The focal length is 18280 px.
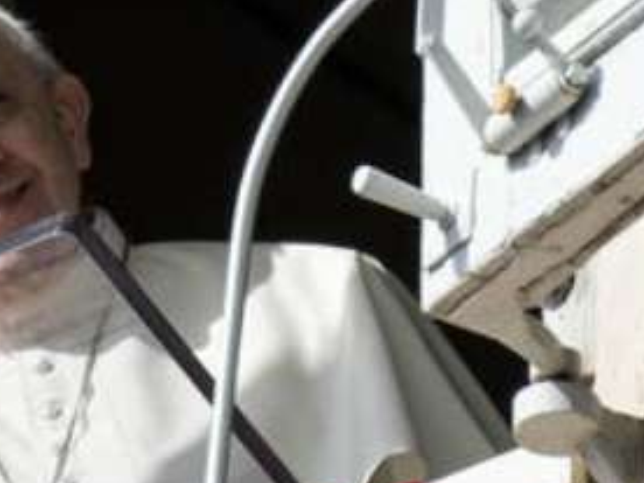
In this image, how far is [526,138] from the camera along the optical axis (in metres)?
10.6

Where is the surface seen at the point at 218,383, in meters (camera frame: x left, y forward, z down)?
(0.07, 11.69, 0.09)

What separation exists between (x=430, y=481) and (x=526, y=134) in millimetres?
1471

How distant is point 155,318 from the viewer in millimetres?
11836

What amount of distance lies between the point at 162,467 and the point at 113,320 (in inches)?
10.9

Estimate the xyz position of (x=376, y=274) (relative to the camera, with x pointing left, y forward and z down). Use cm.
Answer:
(-4, 1310, 2)

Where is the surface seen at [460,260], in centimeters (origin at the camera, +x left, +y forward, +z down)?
(-8, 1064, 1)

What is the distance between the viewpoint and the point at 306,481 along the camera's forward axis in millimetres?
12635

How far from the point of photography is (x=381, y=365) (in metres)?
12.9

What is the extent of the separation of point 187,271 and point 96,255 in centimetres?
149

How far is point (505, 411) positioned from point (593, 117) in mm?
6419

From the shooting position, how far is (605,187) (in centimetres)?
1050

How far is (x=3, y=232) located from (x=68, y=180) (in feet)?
0.28

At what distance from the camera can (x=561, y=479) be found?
11.1m

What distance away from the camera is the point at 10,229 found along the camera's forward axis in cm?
1308

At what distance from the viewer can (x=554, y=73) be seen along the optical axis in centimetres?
1057

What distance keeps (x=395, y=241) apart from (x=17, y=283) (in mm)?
5617

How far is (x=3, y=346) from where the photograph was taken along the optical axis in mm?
11964
